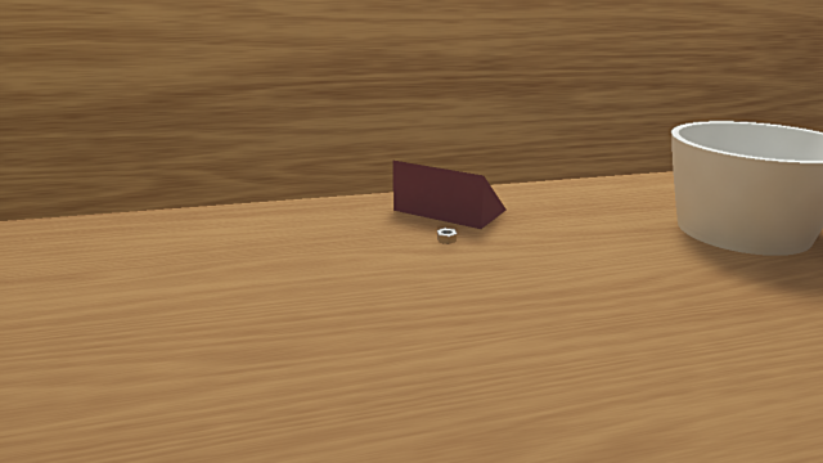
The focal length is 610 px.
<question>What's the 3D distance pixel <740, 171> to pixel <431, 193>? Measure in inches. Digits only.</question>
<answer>9</answer>
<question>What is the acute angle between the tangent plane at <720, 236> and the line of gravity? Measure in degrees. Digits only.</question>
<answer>13</answer>
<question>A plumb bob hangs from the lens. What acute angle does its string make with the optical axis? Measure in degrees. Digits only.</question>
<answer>68</answer>
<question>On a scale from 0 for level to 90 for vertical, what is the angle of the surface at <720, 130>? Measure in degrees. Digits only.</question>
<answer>81</answer>
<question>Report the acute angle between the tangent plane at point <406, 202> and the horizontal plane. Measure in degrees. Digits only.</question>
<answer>90</answer>
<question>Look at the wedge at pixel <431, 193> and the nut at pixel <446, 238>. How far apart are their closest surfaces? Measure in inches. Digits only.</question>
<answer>1</answer>
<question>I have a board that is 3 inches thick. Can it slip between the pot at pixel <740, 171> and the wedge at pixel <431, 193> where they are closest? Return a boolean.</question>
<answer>true</answer>
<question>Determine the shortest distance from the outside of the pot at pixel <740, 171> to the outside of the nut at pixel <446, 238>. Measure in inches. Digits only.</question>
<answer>7</answer>
